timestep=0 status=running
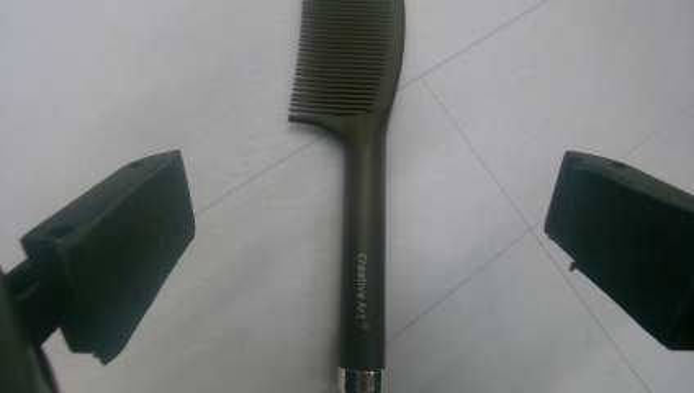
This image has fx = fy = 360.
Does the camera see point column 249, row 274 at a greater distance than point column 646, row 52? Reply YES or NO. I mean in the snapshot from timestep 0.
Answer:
NO
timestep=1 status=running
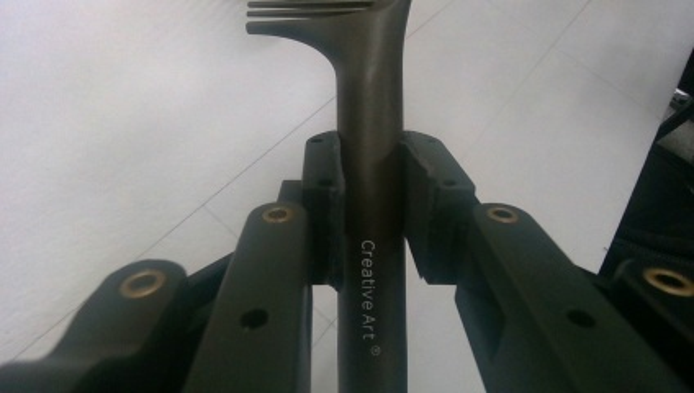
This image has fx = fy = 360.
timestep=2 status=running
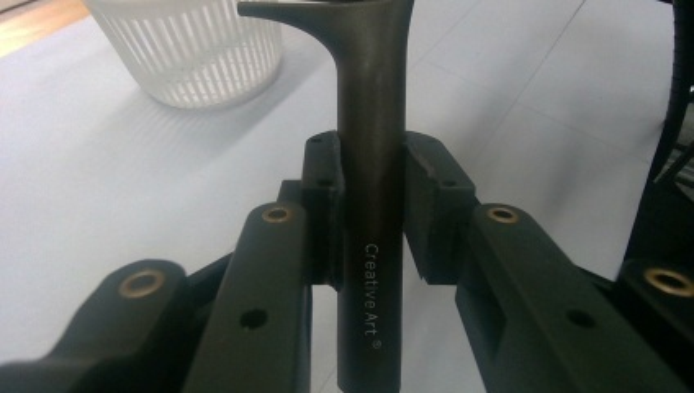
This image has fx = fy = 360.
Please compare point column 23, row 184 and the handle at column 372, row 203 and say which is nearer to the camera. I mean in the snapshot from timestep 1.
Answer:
the handle at column 372, row 203
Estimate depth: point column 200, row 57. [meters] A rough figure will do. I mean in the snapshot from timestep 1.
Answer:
0.23 metres
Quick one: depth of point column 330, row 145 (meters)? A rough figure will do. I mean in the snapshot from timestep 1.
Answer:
0.10 metres
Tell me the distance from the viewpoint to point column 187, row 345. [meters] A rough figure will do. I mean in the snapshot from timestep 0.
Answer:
0.15 metres
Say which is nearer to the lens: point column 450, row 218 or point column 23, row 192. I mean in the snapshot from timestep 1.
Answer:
point column 450, row 218
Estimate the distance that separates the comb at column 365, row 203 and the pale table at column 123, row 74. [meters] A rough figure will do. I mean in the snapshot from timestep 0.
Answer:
0.13 metres
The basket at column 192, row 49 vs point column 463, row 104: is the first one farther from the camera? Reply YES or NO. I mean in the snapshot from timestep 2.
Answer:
NO
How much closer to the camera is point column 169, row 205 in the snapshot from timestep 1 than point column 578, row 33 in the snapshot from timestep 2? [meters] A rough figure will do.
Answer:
0.17 metres
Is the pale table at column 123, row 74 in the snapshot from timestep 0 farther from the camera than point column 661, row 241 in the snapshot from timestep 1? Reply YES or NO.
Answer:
NO
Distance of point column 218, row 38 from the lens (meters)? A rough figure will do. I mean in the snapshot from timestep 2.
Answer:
0.24 metres
